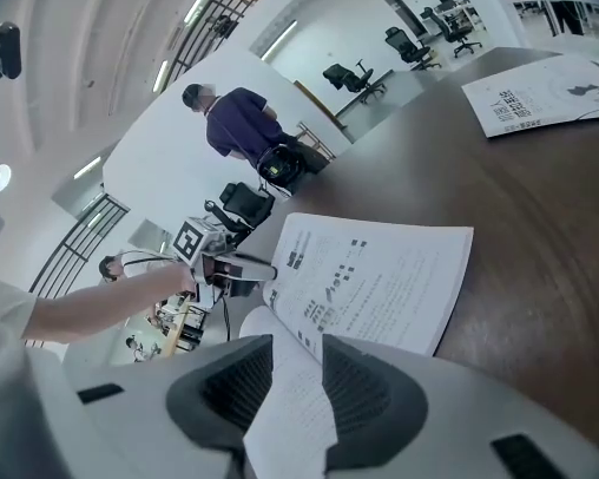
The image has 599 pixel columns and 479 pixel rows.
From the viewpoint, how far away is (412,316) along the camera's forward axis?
127mm

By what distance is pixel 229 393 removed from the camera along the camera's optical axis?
0.058 metres

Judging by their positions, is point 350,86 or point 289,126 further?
point 350,86

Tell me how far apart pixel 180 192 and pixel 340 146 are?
2.809 m

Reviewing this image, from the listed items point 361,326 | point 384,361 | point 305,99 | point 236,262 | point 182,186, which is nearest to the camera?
point 384,361

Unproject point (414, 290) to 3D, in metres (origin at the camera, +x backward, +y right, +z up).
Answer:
(-0.140, 0.104, -0.045)

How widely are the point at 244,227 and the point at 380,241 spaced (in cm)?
275.0

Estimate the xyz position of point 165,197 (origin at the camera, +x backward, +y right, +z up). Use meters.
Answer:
(-2.932, -2.581, 0.841)

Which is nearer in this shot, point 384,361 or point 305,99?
point 384,361

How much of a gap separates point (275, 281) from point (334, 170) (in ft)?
1.117

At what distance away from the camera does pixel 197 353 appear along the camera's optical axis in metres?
0.067

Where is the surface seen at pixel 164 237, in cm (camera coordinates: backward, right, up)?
(-359.6, -317.7, 7.5)

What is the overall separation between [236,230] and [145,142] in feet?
7.451

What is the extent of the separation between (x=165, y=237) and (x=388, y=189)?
4695 mm

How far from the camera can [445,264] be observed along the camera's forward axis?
0.133 meters

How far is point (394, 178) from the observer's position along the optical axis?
0.262 m

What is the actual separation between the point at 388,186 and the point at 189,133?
10.076 feet

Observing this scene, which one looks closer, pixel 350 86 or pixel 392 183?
pixel 392 183

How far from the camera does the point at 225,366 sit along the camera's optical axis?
0.195ft

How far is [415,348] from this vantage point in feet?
0.357

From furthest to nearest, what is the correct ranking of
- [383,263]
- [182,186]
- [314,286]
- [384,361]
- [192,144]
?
1. [182,186]
2. [192,144]
3. [314,286]
4. [383,263]
5. [384,361]

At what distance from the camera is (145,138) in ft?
7.274

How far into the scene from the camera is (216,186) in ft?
9.112
